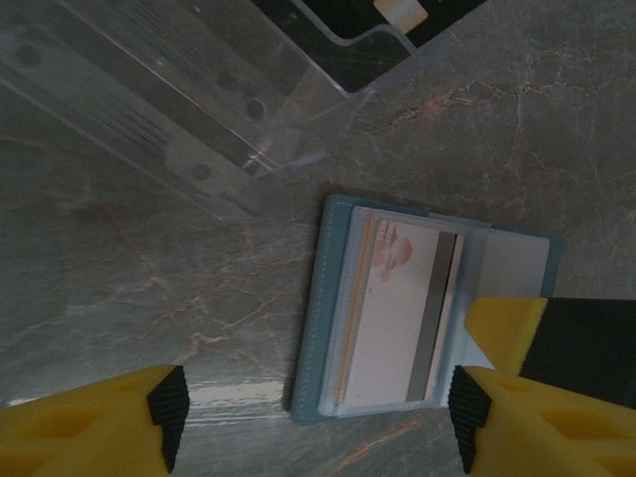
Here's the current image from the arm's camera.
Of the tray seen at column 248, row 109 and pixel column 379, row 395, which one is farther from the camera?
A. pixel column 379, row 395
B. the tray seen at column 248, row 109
A.
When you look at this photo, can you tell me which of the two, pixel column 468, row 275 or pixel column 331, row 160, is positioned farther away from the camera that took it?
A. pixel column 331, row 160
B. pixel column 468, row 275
B.
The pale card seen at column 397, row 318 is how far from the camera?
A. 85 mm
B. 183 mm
B.
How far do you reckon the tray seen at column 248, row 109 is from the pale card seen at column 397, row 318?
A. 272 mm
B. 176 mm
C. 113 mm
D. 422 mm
C.
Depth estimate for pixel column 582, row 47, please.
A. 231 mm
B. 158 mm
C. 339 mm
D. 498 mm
A.
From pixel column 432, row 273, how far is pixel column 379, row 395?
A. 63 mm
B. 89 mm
A.
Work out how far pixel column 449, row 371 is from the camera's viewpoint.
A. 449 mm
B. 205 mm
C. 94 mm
B.
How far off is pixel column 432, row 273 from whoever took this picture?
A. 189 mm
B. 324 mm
A.
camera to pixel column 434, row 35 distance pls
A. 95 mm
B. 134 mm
A.
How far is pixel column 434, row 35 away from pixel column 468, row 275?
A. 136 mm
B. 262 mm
A.
